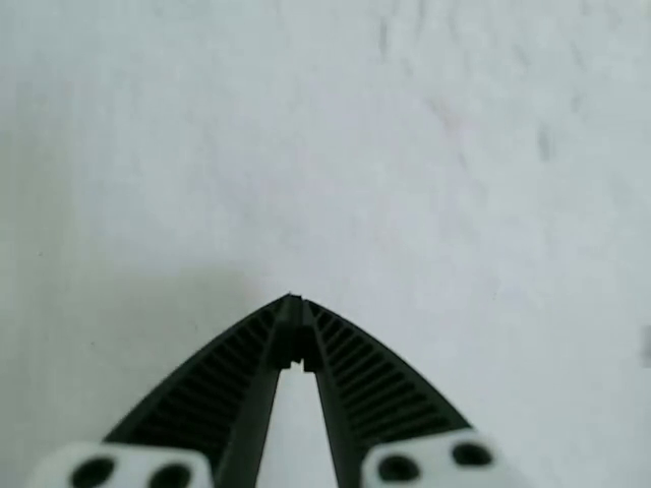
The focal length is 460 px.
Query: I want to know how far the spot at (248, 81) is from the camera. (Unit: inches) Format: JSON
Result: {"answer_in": 6.4}
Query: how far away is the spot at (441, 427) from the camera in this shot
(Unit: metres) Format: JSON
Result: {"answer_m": 0.083}
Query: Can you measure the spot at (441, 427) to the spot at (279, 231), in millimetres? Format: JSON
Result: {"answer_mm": 87}
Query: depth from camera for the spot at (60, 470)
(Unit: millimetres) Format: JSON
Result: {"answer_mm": 70}
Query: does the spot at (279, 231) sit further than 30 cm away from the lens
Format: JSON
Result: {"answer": false}
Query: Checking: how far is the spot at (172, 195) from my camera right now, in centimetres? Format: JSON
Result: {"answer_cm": 15.6}
